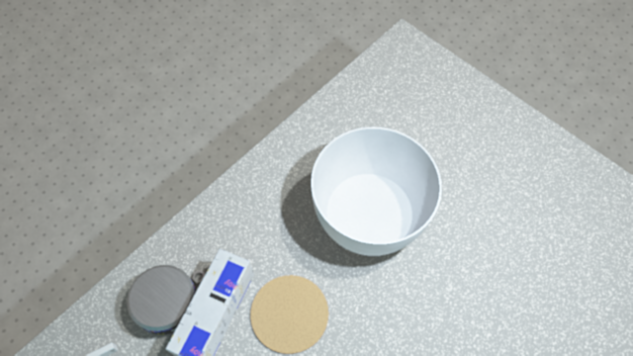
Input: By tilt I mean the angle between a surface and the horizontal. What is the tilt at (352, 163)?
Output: ~71 degrees
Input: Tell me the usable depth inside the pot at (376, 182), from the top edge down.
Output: ~9.6 cm
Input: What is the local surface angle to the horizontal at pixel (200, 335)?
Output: ~0 degrees
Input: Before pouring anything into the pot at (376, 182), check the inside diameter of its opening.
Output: ~16.1 cm
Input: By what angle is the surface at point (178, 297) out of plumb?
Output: ~90 degrees
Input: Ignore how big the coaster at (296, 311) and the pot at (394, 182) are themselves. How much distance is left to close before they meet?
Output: ~6.2 cm
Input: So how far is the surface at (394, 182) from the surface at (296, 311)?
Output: ~23.4 cm
